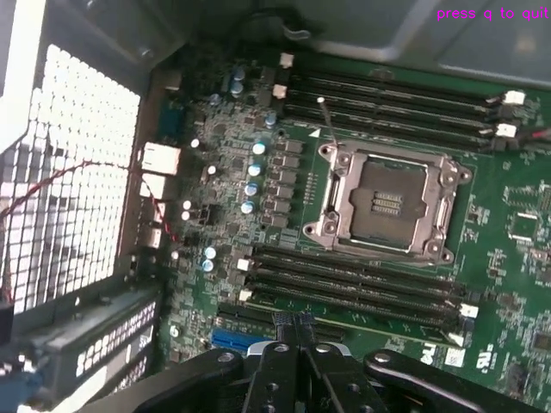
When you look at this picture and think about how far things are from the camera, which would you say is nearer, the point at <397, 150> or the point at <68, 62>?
The point at <68, 62>, it seems.
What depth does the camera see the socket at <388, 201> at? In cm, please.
Roughly 23cm from the viewpoint.
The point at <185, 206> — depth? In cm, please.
I'd say 23cm.
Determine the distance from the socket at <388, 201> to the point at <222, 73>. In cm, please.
About 15cm apart.
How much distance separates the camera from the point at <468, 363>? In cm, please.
About 23cm.
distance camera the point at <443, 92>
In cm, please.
The point at <443, 92> sits about 22cm away.
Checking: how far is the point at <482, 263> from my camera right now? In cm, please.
It's 23cm away.
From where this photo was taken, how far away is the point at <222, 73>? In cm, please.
It's about 24cm away.
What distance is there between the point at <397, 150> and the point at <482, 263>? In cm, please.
10cm or so.
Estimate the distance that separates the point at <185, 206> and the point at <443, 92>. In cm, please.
My estimate is 19cm.
